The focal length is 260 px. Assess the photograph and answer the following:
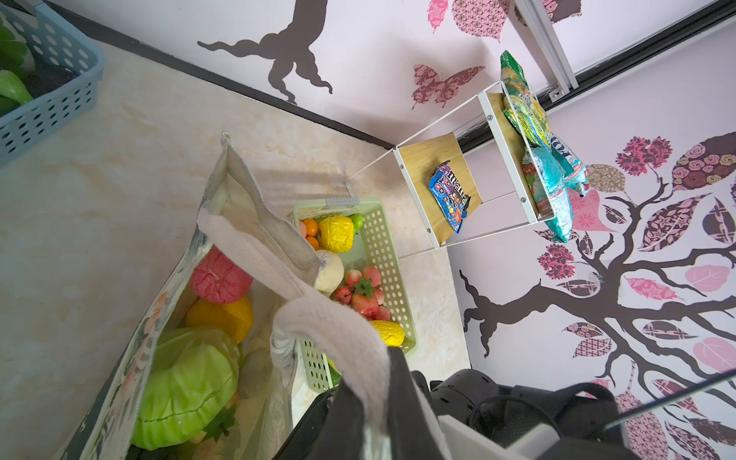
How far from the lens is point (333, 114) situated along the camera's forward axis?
64.9cm

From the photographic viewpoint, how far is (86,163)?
0.31 m

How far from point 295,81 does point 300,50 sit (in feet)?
0.22

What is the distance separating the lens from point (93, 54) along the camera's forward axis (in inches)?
11.11

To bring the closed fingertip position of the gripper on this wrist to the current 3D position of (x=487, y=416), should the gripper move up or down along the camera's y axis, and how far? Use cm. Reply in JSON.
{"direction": "down", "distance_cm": 7.8}

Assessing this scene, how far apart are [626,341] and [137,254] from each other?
3.072 ft

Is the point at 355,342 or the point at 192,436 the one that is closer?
the point at 355,342

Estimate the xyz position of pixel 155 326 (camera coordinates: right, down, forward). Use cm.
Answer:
(-15.0, 7.0, 17.7)

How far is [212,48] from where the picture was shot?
0.44 metres

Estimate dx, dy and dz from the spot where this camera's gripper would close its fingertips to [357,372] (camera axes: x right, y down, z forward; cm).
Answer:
(-0.4, -0.8, -1.7)

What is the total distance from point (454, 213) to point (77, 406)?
57.9 cm

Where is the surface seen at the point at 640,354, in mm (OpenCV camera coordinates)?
(591, 281, 566)

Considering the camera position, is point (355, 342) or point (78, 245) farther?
point (78, 245)

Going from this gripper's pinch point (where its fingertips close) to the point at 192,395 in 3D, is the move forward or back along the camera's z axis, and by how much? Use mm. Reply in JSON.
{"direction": "forward", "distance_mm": 148}

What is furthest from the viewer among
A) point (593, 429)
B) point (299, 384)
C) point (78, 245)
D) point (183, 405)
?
point (299, 384)

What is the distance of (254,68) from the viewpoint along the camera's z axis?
1.608 ft

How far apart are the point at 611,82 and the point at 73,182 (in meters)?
1.02

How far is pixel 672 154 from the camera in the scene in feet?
1.80

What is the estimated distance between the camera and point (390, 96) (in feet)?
2.10

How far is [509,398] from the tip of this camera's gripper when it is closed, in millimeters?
143

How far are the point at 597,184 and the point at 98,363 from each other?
37.30 inches

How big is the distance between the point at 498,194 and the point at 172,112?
2.655 ft

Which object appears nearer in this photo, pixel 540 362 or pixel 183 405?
pixel 183 405

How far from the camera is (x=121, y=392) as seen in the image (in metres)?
0.17

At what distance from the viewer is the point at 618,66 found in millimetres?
600

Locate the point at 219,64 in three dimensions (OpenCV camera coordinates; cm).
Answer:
(-27.7, -26.1, 46.5)

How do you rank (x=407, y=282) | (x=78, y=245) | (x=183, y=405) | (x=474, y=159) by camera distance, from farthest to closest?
(x=474, y=159) → (x=407, y=282) → (x=78, y=245) → (x=183, y=405)
